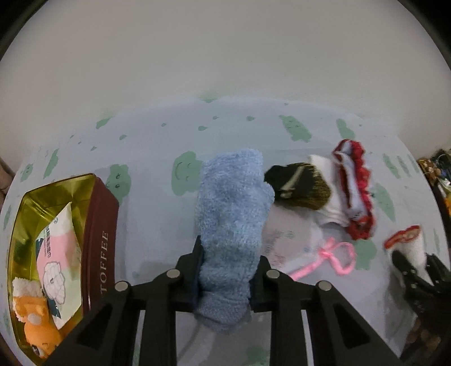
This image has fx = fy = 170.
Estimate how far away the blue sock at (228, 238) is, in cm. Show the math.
Physical size ≈ 3.6 cm
Endpoints: (200, 236), (261, 242)
Apparent size = √((261 - 200)² + (242 - 236)²) = 61 px
Depth = focal length × physical size / apparent size = 170 × 3.6 / 61 = 10.0 cm
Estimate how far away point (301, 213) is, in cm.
16.7
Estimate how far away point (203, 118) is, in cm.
25.1
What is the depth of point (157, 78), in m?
0.229
